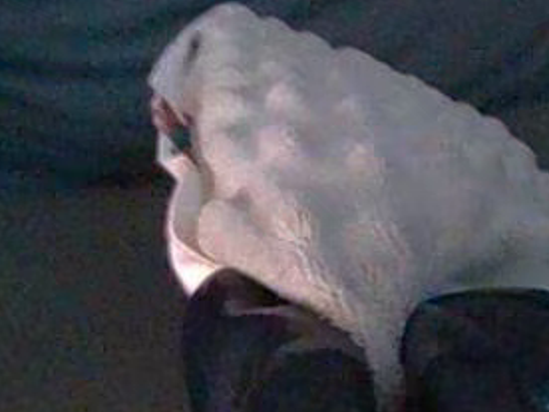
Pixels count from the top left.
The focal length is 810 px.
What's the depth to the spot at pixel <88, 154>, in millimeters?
496
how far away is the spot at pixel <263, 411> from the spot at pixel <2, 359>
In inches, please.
13.6
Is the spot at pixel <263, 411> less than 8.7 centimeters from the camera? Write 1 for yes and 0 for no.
1
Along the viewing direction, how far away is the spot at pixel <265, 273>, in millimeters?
94
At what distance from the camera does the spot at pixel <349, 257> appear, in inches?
3.7
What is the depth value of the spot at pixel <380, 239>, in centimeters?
9.7
